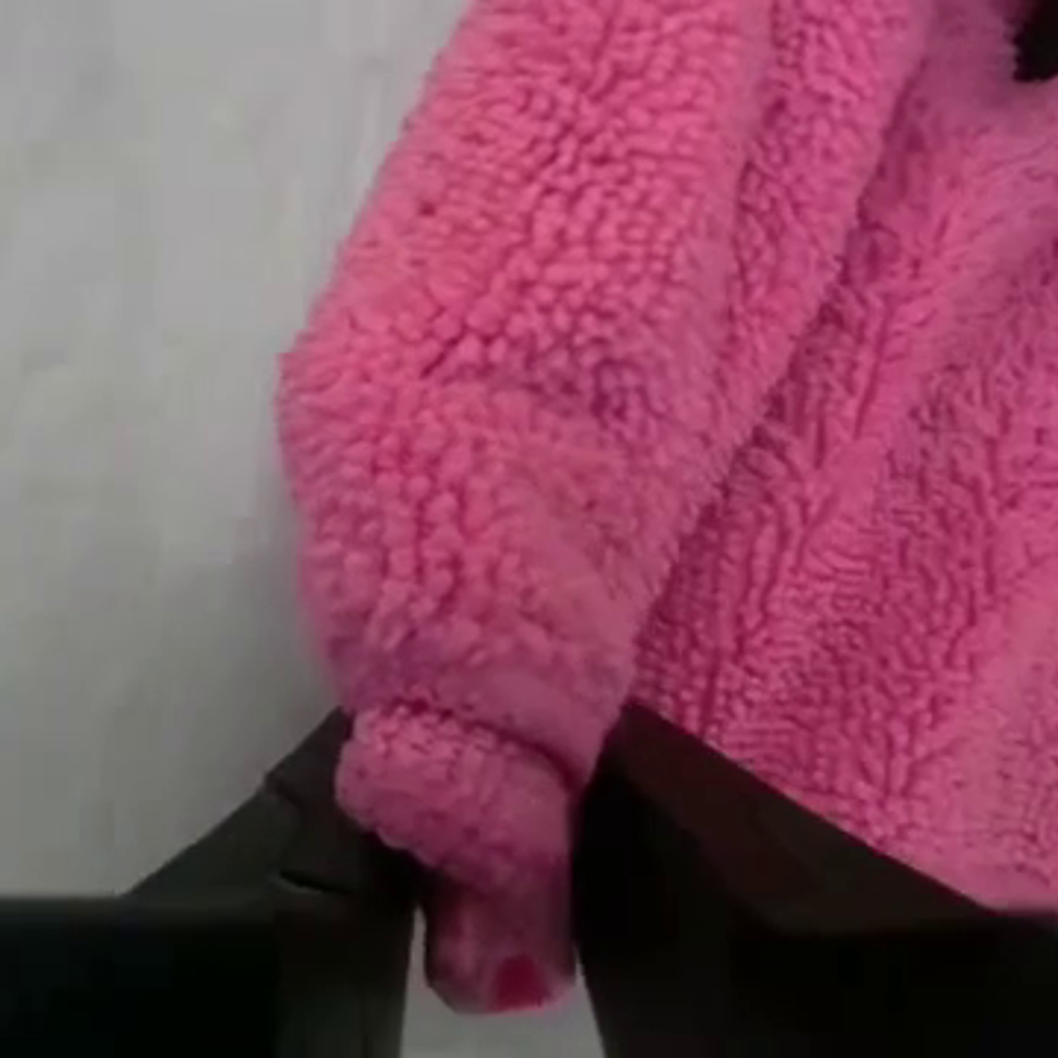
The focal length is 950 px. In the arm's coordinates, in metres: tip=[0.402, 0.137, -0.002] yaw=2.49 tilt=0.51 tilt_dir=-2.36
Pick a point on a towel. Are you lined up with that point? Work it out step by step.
Towel: pixel (471, 677)
Spot straight below the gripper: (484, 692)
Gap right in the picture ≈ -0.007 m
Gap up in the picture ≈ 0.002 m
Picture right, in the arm's axes = (cos(yaw), sin(yaw)) = (cos(2.49), sin(2.49)) = (-0.795, 0.606)
Picture up, in the arm's axes = (-sin(yaw), cos(yaw)) = (-0.606, -0.795)
Move = gap right * picture right + gap up * picture up = -0.007 * (-0.795, 0.606) + 0.002 * (-0.606, -0.795) = (0.004, -0.006) m
Target = tip + move = (0.402, 0.137) + (0.004, -0.006) = (0.406, 0.131) m
Length of the move = sqrt(0.004^2 + (-0.006)^2) = 0.007 m
Lined up (within 0.02 m)? 0.007 < 0.02, so yes
